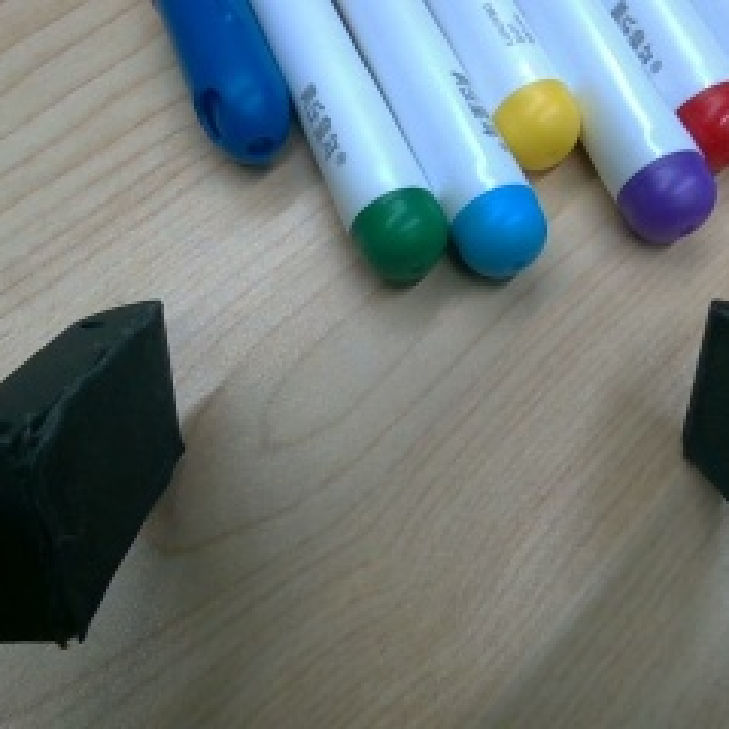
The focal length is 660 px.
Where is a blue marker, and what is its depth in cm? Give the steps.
Location: (220, 41)
Edge pixels: (191, 90), (270, 59)
Size in the image = √((270 - 191)² + (90 - 59)²) = 85 px
Actual size ≈ 1.5 cm
Distance = focal length × actual size / size in the image = 660 × 1.5 / 85 = 11.6 cm
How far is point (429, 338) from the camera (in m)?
0.11
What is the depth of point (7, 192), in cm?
11.9
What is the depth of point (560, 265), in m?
0.11
